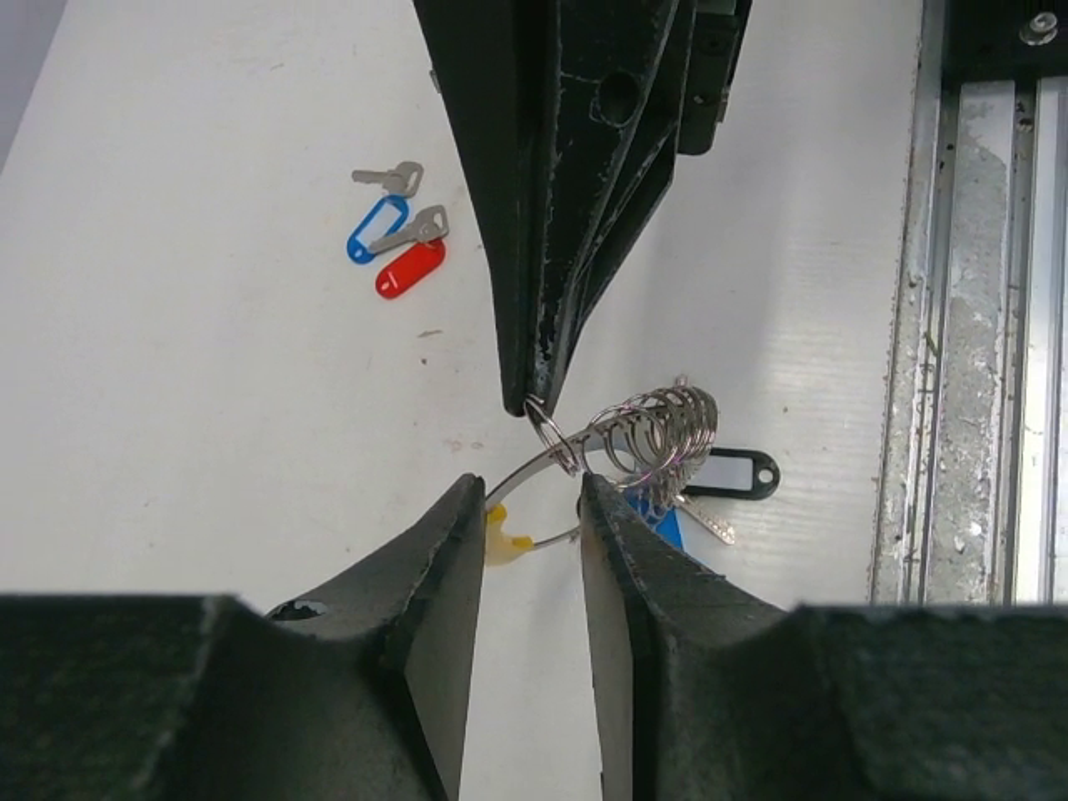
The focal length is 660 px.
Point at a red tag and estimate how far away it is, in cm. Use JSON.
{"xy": [421, 259], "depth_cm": 38.3}
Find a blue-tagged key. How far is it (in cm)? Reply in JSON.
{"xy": [376, 226], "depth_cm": 40.0}
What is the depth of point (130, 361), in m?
0.449
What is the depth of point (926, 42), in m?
0.315
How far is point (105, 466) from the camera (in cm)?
43.2
